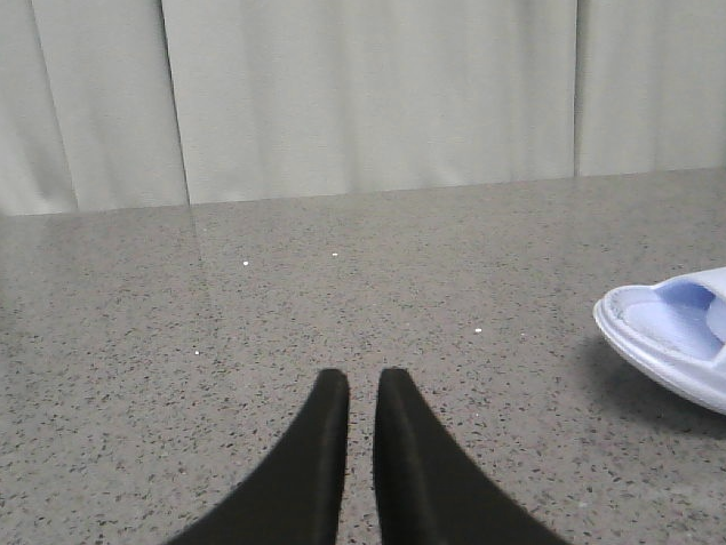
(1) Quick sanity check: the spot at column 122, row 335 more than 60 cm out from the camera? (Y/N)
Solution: N
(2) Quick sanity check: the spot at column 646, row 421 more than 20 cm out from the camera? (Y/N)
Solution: Y
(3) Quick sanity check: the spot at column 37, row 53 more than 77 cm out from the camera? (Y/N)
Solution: N
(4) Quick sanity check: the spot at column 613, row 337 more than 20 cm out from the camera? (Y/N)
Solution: Y
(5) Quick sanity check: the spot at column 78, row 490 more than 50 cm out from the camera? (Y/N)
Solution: N
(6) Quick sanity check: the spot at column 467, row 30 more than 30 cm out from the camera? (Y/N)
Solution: Y
